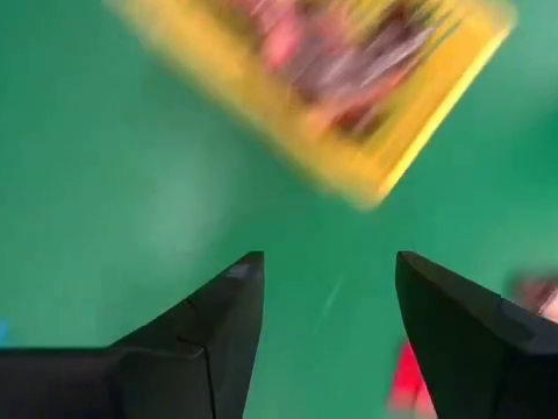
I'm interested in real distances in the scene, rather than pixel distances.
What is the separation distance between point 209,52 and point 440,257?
0.572 ft

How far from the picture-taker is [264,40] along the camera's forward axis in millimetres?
177

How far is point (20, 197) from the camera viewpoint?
0.19 metres

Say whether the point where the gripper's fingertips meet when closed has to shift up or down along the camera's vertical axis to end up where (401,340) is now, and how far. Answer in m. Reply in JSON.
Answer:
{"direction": "down", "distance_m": 0.059}

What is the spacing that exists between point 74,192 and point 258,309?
143 millimetres

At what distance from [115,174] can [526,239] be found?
0.25 meters

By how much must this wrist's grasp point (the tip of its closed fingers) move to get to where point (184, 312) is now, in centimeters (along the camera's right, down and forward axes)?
(-3.5, 0.1, -4.0)

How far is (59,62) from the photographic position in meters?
0.20

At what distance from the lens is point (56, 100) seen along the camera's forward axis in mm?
197

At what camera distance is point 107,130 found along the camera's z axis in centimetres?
20.0

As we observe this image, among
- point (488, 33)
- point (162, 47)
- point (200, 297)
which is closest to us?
point (200, 297)

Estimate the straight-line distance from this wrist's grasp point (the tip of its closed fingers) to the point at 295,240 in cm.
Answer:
10.2

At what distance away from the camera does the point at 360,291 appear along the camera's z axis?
0.21 meters

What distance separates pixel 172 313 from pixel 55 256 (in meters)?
0.15

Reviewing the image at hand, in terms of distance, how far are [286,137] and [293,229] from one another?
51 millimetres

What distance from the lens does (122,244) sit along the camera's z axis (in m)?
0.20

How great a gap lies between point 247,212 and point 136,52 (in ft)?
0.35

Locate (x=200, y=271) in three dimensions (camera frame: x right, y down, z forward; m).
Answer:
(-0.041, 0.033, 0.199)

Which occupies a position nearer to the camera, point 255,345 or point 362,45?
point 255,345

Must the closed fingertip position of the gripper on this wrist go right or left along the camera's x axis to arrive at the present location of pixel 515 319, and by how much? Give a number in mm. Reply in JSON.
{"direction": "right", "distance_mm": 24}

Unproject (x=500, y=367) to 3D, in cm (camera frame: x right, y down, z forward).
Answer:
(3.7, 2.6, 5.9)

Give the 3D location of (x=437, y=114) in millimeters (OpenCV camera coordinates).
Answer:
(79, -47, 179)

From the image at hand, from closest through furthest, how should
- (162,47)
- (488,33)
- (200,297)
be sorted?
1. (200,297)
2. (488,33)
3. (162,47)

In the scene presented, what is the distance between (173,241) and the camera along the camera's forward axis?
0.652 feet

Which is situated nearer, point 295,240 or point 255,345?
point 255,345

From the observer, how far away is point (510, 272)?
0.755 feet

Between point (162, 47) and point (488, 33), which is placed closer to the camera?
point (488, 33)
